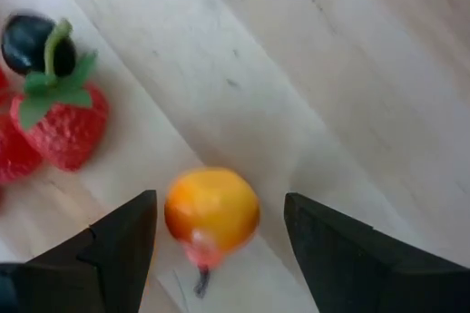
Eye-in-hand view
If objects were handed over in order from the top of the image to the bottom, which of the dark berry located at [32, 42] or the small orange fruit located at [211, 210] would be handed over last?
the small orange fruit

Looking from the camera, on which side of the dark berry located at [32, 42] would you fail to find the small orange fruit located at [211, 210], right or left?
left

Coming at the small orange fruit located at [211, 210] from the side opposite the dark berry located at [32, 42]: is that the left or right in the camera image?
right

